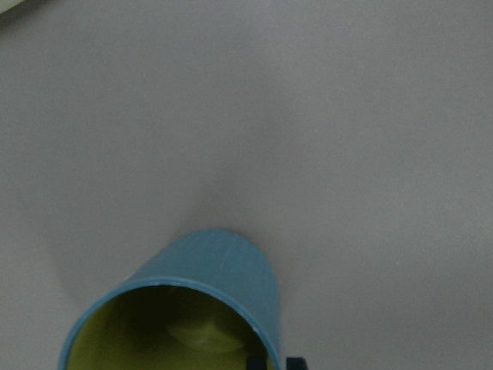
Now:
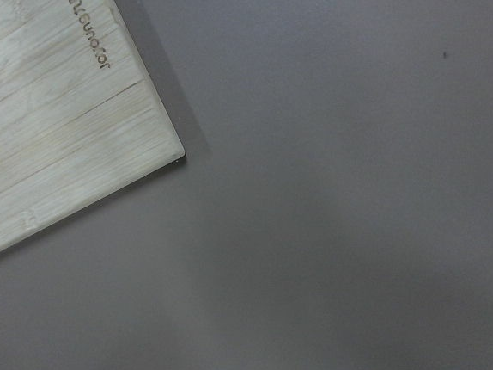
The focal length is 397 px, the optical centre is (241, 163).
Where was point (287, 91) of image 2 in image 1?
out of view
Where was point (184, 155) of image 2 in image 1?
out of view
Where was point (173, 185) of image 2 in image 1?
out of view
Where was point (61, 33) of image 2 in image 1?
out of view
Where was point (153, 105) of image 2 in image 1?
out of view
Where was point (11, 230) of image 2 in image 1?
out of view
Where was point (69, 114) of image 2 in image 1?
out of view
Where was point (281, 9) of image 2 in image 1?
out of view
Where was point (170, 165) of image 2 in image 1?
out of view
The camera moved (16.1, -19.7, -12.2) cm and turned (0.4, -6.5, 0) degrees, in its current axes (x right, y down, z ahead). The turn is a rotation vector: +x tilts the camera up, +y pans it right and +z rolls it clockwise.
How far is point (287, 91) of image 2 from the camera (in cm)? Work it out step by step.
Match in image 1: out of view, so can't triangulate
Depth by eye ≈ 30.0 cm
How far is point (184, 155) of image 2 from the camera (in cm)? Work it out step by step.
Match in image 1: out of view, so can't triangulate
Depth by eye ≈ 32.0 cm
